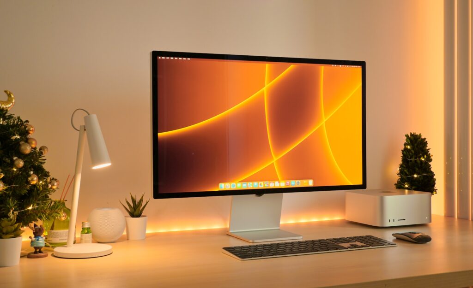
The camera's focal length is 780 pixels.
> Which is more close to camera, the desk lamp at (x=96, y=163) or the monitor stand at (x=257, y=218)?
the desk lamp
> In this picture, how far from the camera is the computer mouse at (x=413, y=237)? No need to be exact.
6 ft
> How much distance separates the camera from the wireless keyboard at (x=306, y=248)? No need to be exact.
6 ft
